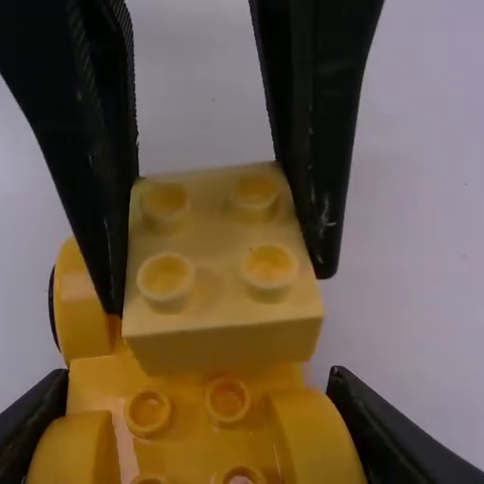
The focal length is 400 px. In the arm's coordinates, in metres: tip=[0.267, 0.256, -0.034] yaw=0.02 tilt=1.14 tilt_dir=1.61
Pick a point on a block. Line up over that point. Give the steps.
Block: pixel (218, 257)
Where the gripper would land: (202, 391)
Offset right in the image ~ 0.005 m
Offset up in the image ~ 0.011 m
Image right, in the arm's axes = (cos(yaw), sin(yaw)) = (cos(0.02), sin(0.02)) = (1.000, 0.020)
Image up, in the arm's axes = (-sin(yaw), cos(yaw)) = (-0.020, 1.000)
Move = offset right * image right + offset up * image up = 0.005 * (1.000, 0.020) + 0.011 * (-0.020, 1.000) = (0.005, 0.011) m
New position = tip + move = (0.267, 0.256) + (0.005, 0.011) = (0.272, 0.267) m
Length of the move = sqrt(0.005**2 + 0.011**2) = 0.012 m
Lined up already (within 0.02 m)? 0.012 < 0.02, so yes
